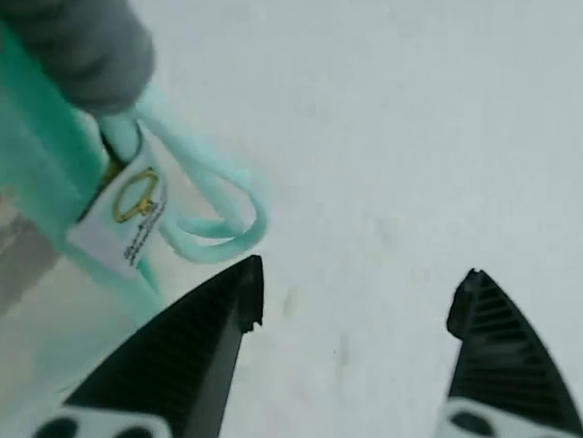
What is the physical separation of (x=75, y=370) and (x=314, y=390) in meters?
0.11

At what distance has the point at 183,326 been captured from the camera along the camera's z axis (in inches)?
4.15

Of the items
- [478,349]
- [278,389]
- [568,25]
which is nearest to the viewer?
[478,349]

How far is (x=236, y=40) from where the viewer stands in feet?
0.82

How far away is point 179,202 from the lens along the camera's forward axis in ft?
0.76

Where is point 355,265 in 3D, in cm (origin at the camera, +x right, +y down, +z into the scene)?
(3.2, 2.4, 23.4)

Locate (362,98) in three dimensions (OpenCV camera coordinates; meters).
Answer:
(0.039, -0.066, 0.253)

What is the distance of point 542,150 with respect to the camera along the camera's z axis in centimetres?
26.3

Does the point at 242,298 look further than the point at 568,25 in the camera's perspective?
No

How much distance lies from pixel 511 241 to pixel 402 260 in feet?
0.20

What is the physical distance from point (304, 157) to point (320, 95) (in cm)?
3.7

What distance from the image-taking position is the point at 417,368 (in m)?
0.23

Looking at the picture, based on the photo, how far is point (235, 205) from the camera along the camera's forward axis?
233mm

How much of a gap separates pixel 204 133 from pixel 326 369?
0.13 m

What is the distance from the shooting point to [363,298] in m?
0.23

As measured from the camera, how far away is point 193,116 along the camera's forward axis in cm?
23.7

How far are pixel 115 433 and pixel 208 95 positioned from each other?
19.2 cm

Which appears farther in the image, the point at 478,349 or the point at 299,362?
the point at 299,362

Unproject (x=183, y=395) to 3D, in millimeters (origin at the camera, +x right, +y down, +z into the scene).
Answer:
(-20, 33, 88)

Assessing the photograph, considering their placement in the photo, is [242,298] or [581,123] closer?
[242,298]

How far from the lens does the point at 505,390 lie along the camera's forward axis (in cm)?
8.6

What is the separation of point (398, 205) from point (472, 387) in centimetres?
16.3

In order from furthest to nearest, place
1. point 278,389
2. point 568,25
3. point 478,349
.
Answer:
point 568,25 > point 278,389 > point 478,349
